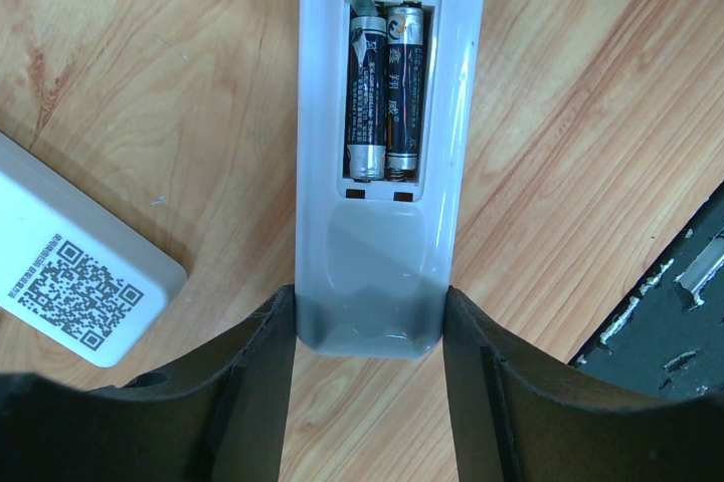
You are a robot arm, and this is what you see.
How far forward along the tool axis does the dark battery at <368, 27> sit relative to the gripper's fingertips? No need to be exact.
approximately 34 millimeters

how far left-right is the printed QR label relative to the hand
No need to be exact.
86 millimeters left

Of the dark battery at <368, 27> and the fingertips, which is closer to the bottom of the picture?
the fingertips

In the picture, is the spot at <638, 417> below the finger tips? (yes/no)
yes

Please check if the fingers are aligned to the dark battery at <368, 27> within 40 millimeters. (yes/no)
no

